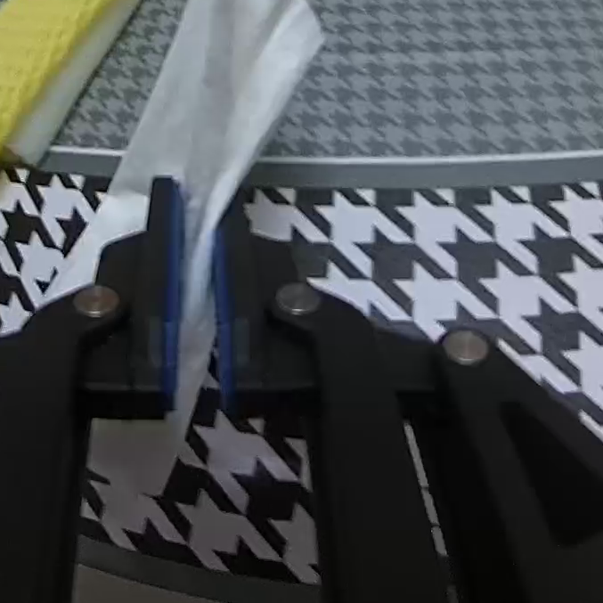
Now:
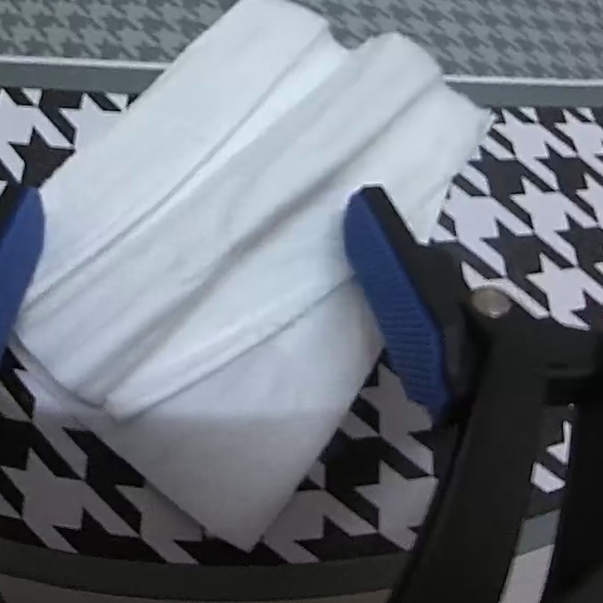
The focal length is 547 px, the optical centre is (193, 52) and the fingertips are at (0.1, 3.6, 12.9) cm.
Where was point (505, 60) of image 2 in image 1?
[573, 132]
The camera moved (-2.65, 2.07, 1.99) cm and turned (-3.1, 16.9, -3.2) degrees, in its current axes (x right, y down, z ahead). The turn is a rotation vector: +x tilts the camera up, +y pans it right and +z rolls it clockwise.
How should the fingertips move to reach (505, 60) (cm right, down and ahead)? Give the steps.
In image 1: (573, 132)
Lens distortion: too large to triangulate
Depth by eye ≈ 15.8 cm
Right of the camera ≈ 10.2 cm
Down from the camera ≈ 0.2 cm
From the fingertips = (right, down, depth) − fingertips = (10.2, 0.2, 15.8) − (0.1, 3.6, 12.9) = (10.1, -3.4, 2.9) cm
Would closing now pinch that exact spot? no
